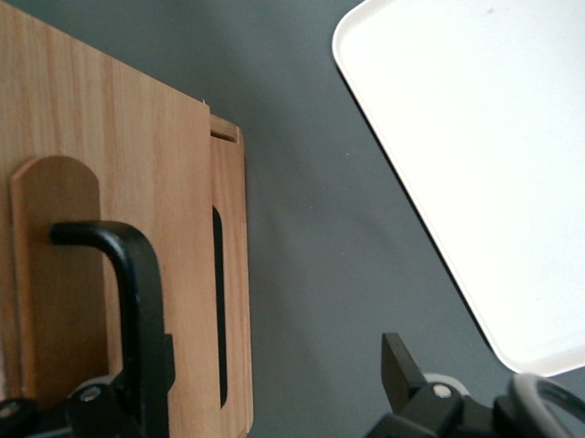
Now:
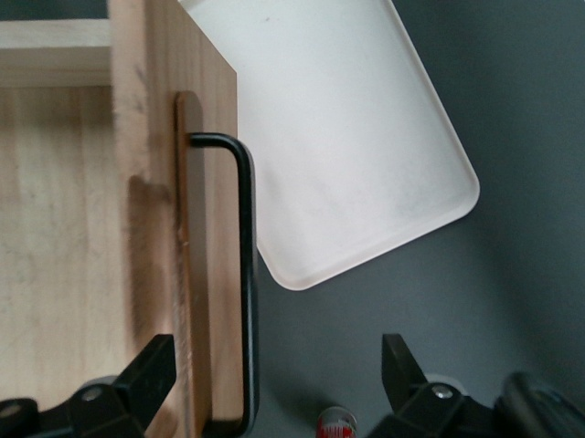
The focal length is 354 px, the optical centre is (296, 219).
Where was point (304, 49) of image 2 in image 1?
[548, 46]
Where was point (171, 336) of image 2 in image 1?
on the gripper
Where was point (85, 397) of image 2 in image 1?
on the gripper
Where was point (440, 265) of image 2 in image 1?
out of view
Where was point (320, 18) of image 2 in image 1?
[576, 0]
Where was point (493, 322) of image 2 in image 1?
out of view
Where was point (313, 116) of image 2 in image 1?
[560, 136]
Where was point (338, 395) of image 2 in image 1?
out of view
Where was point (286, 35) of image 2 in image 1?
[519, 29]
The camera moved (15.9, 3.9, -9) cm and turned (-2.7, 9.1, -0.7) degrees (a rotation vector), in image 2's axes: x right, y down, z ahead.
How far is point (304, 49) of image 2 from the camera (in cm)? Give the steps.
In image 1: (548, 46)
Lens distortion: small
Corrected for the turn = (548, 46) rotated by (2.7, -9.1, 0.7) degrees = (478, 45)
Disparity in x = 478 − 304 = 174 px
Pixels from centre = 478 − 296 = 182 px
Depth = (focal length × move right − pixels from centre × move ahead) / disparity = (354 × 15.9 − 182 × (-9)) / 174 = (5628.6 − (-1638)) / 174 = 7266.6 / 174 = 41.8 cm
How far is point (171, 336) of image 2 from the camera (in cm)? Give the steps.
In image 1: it moves with the camera, so can't triangulate
Depth ≈ 14.0 cm
